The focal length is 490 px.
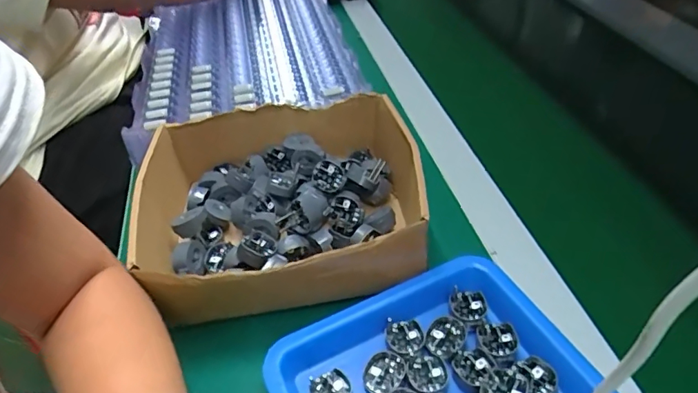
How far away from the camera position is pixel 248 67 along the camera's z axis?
55.3cm

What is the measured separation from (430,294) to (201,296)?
0.518 ft

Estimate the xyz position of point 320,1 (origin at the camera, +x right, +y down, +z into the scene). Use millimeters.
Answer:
(-39, -264, 663)

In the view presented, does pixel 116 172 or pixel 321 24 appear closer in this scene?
pixel 321 24

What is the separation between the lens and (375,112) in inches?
17.48

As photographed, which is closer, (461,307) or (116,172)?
(461,307)

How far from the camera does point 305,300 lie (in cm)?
35.3

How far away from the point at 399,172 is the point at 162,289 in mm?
215

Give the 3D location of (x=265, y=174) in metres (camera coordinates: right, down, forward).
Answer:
(-0.076, -0.020, 0.446)

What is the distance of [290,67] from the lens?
549 millimetres

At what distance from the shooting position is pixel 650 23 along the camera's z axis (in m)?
0.941

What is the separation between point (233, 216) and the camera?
41.2cm

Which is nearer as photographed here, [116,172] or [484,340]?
[484,340]

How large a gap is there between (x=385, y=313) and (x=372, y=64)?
1.276 feet

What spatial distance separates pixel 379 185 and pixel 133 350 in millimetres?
230

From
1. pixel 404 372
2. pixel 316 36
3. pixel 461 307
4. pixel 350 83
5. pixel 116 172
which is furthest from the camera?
pixel 116 172

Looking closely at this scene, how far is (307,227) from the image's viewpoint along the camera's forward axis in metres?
0.387

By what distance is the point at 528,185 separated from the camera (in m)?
1.401

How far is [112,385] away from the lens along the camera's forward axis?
0.259 metres

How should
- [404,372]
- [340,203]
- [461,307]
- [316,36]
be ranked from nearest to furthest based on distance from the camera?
[404,372], [461,307], [340,203], [316,36]

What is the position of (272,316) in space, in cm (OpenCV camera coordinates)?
(-5.6, 8.9, 36.2)

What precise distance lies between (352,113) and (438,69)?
0.829 metres

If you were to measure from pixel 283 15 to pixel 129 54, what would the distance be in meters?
0.335
